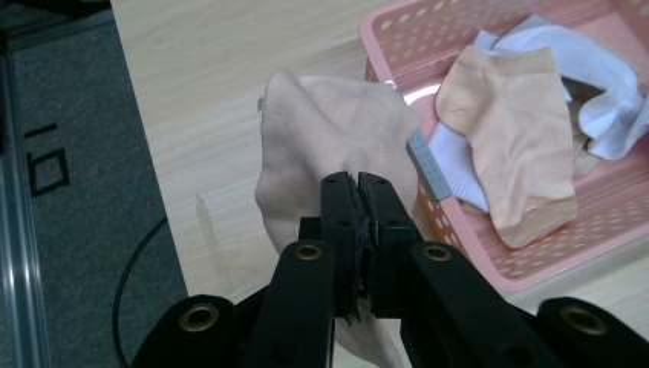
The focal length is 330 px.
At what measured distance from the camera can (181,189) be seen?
0.975 feet

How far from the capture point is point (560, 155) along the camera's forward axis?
270mm

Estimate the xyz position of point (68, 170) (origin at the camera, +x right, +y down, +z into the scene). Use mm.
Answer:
(-751, -37, 968)

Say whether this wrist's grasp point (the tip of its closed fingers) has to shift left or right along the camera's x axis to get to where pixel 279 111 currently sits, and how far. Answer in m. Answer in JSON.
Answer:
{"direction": "left", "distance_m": 0.030}

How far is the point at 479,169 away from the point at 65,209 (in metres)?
1.098

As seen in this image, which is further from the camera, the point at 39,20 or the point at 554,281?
the point at 39,20

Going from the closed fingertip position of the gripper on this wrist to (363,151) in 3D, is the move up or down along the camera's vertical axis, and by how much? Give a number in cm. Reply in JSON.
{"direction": "up", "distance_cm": 2.1}

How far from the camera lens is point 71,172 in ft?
3.171

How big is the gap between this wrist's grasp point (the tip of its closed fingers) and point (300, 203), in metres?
0.052

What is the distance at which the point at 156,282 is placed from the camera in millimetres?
879

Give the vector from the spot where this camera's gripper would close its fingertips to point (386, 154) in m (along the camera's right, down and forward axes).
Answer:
(0.018, -0.020, 0.040)

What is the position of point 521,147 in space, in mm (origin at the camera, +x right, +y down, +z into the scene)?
(162, -29, 269)

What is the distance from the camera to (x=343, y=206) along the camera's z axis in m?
0.092

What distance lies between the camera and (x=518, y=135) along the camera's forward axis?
268 mm

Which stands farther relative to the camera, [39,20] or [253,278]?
[39,20]

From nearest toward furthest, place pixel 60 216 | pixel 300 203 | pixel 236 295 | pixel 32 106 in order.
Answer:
pixel 300 203, pixel 236 295, pixel 60 216, pixel 32 106

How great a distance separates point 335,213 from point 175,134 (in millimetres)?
270

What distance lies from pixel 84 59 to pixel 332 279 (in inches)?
52.26

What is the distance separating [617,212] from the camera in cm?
25.5

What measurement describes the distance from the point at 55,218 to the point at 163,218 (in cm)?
31.5

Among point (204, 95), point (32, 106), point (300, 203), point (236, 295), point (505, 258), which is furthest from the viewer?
point (32, 106)

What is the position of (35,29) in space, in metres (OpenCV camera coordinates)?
(-0.945, -0.505, 1.085)

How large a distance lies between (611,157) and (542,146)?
6.8 centimetres

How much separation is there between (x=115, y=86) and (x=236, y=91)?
36.69 inches

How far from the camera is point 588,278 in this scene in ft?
0.898

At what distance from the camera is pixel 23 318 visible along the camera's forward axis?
0.851 m

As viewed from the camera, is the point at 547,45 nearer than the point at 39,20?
Yes
